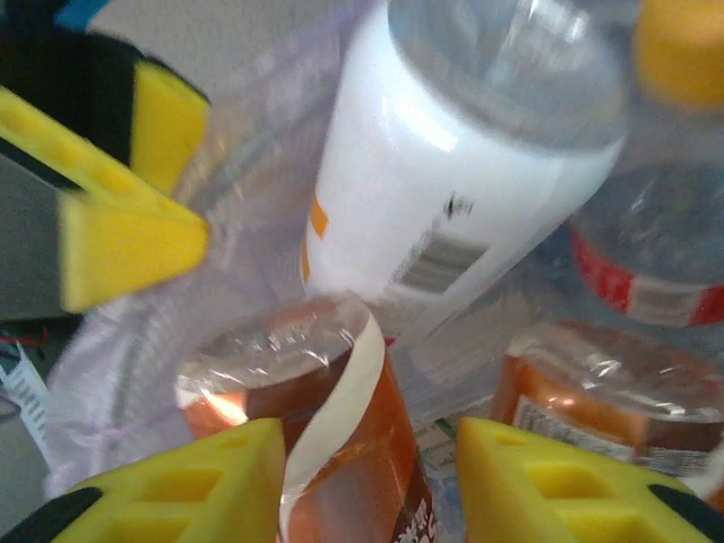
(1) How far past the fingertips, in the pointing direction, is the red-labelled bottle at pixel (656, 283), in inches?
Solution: 1.5 inches.
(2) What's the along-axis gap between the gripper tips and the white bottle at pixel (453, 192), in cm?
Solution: 2.0 centimetres.
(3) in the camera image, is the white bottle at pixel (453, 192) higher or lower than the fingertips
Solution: Higher.
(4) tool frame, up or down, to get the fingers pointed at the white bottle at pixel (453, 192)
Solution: Up.
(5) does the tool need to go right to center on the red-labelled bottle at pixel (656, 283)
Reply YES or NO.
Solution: YES.
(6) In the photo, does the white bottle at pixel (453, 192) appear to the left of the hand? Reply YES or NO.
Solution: NO.
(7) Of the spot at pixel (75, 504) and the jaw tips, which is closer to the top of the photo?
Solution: The jaw tips.
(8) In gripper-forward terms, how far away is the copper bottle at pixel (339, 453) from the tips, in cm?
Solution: 0.7 centimetres.
